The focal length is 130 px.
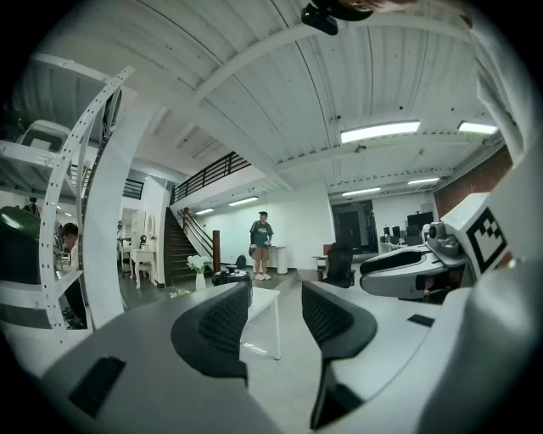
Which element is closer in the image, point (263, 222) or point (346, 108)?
point (346, 108)

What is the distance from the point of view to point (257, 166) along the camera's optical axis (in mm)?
2367

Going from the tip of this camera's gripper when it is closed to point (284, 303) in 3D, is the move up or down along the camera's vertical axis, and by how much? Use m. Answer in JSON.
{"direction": "down", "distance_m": 1.477}

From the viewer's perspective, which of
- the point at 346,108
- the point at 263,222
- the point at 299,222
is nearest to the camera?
the point at 346,108

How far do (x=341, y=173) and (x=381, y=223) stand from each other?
10.782ft

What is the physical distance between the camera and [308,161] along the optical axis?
7.723 ft

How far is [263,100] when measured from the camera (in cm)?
126.0

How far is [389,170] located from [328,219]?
92.42 inches

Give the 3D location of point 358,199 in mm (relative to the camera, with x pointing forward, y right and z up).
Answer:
(4586, 3387, 791)

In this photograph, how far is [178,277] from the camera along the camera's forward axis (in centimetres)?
234.4

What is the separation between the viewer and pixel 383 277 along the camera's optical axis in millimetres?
114

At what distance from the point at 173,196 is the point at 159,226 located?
455.3 centimetres

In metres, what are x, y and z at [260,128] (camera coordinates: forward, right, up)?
(1.719, -0.211, 1.392)

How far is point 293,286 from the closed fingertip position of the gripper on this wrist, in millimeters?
3187

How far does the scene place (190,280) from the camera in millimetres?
2547

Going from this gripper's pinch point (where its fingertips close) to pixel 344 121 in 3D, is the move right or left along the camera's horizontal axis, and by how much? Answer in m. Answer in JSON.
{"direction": "right", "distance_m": 1.069}

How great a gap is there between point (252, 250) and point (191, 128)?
6.055m

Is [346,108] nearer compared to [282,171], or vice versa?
[346,108]

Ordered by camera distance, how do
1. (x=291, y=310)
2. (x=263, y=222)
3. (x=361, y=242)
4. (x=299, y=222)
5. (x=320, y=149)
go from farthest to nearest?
(x=361, y=242) → (x=299, y=222) → (x=263, y=222) → (x=320, y=149) → (x=291, y=310)

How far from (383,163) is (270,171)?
113.75 inches

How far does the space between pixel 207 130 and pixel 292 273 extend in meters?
3.475

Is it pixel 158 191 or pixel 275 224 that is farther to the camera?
pixel 275 224

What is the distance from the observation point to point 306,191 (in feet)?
12.065

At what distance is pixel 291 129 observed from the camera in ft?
5.813

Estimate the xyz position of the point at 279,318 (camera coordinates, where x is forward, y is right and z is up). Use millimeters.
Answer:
(1625, 84, -1468)

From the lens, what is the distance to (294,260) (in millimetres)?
3539

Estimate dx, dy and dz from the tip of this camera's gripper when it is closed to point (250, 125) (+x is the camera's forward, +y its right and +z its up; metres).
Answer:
(1.541, -0.352, 1.448)
